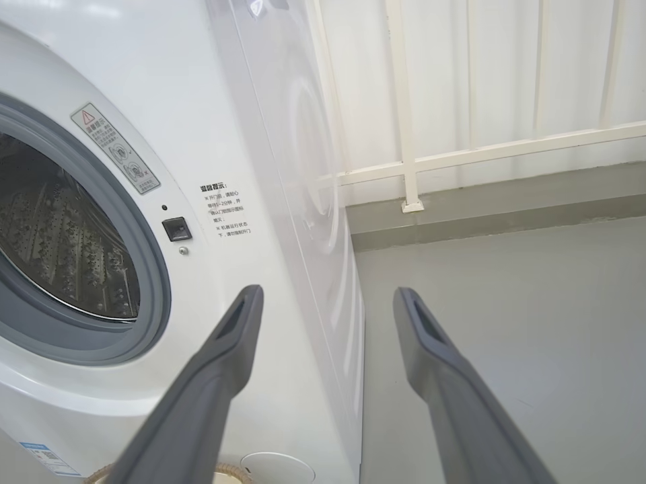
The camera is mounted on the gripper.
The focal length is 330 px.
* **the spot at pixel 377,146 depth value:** 40.9 in
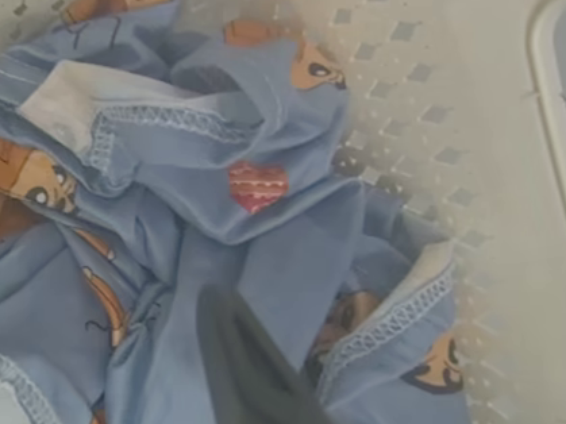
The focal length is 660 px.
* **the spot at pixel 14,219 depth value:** 7.5 in
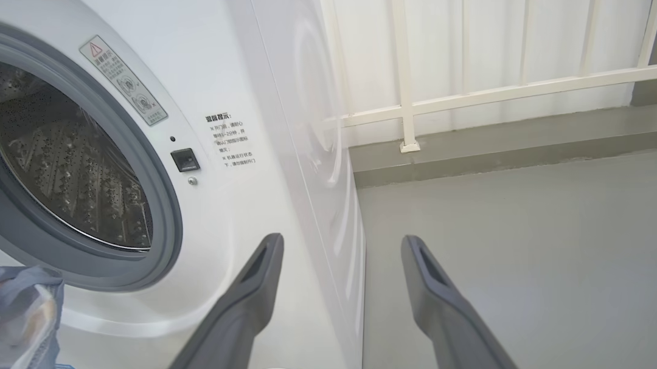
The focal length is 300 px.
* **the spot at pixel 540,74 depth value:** 36.5 in
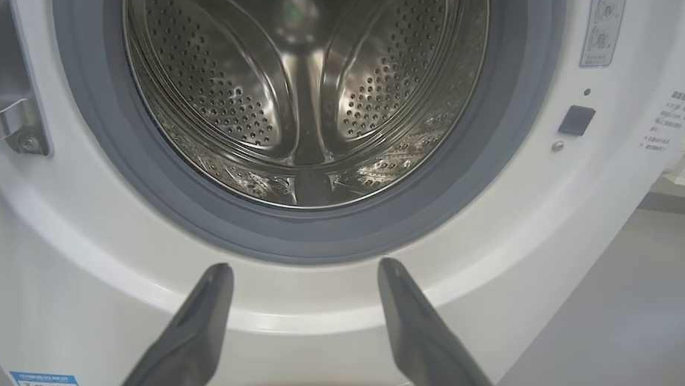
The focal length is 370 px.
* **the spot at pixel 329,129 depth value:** 23.4 in
